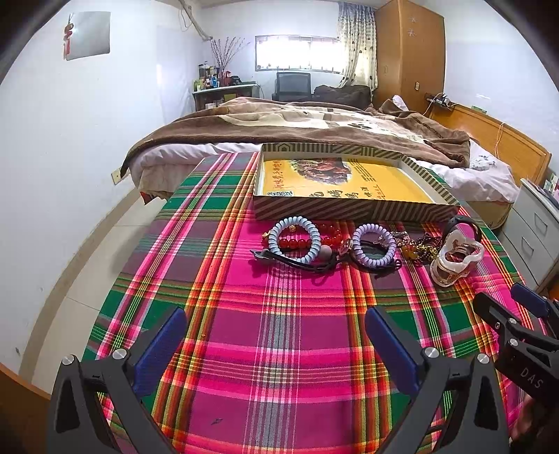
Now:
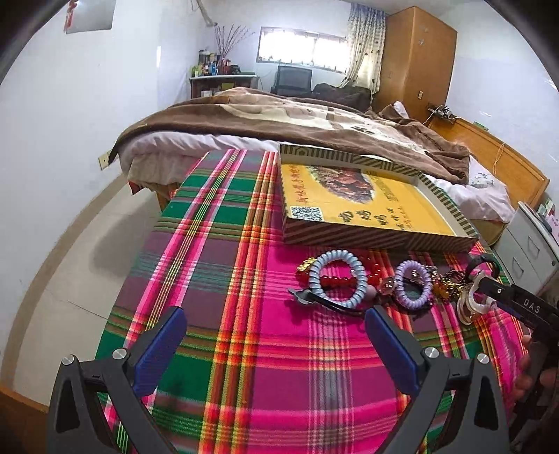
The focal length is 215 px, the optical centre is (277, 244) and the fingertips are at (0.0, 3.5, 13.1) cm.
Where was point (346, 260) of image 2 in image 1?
[301, 225]
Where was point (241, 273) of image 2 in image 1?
[218, 242]
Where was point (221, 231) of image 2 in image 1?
[207, 215]
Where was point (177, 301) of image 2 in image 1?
[166, 265]
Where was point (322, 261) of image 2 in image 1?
[279, 227]
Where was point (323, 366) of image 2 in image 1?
[275, 310]
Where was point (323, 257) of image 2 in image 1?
[280, 223]
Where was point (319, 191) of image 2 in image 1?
[296, 178]
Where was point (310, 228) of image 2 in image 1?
[273, 203]
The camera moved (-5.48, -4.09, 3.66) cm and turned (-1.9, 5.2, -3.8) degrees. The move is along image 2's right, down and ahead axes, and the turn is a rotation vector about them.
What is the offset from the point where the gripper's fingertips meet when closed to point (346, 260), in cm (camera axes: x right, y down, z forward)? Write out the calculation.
Match in image 1: (301, 225)
Lens distortion: small
Corrected for the turn = (301, 225) rotated by (1.9, -5.2, 3.8) degrees = (283, 219)
Parallax in x = 283 − 346 = -63 px
Pixels from centre = 283 − 277 = 6 px
Depth = (focal length × move right − pixels from centre × move ahead) / parallax = (215 × (-5.48) − 6 × 3.66) / (-63) = (-1178.2 − 21.96) / (-63) = -1200.16 / (-63) = 19.1 cm
Right of the camera ≈ 6.3 cm
Down from the camera ≈ 1.5 cm
From the fingertips = (right, down, depth) − fingertips = (6.3, 1.5, 19.1) − (0.0, 3.5, 13.1) = (6.3, -2.0, 6.0) cm
Would closing now pinch that exact spot? no
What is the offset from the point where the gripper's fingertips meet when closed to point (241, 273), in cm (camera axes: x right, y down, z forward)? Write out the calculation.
Match in image 1: (218, 242)
Lens distortion: small
Corrected for the turn = (218, 242) rotated by (1.9, -5.2, 3.8) degrees = (197, 230)
Parallax in x = 197 − 241 = -44 px
Pixels from centre = 197 − 277 = -80 px
Depth = (focal length × move right − pixels from centre × move ahead) / parallax = (215 × (-5.48) − (-80) × 3.66) / (-44) = (-1178.2 − (-292.8)) / (-44) = -885.4 / (-44) = 20.1 cm
Right of the camera = (x − centre x) × depth / focal length = (241 − 277) × 20.1 / 215 = -3.4 cm
Down from the camera = (y − centre y) × depth / focal length = (273 − 244) × 20.1 / 215 = 2.7 cm
From the fingertips = (right, down, depth) − fingertips = (-3.4, 2.7, 20.1) − (0.0, 3.5, 13.1) = (-3.4, -0.8, 7.0) cm
Would closing now pinch that exact spot? no
